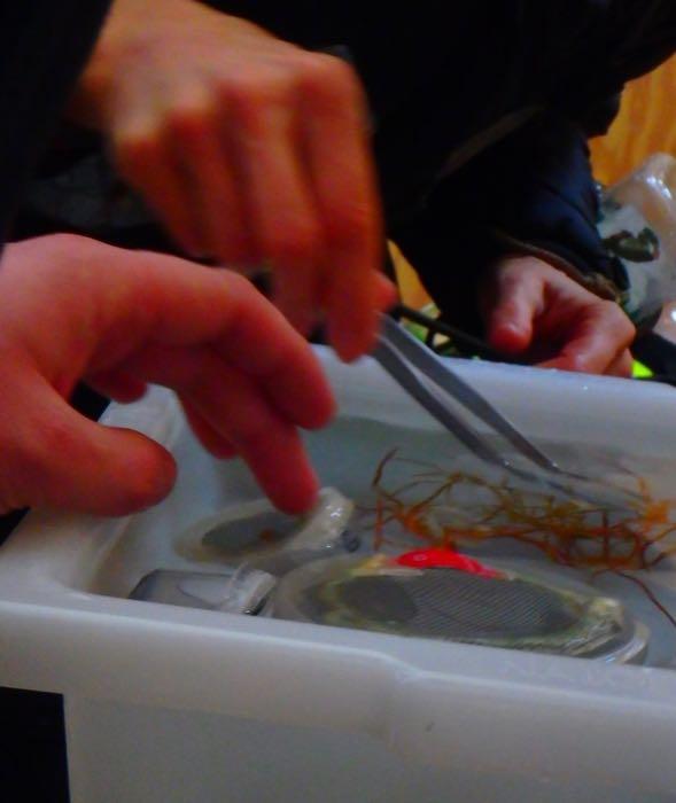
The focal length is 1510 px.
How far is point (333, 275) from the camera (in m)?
0.412
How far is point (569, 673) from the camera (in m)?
0.378
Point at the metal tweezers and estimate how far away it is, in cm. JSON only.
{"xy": [440, 405], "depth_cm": 52.4}
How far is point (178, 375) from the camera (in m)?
0.457
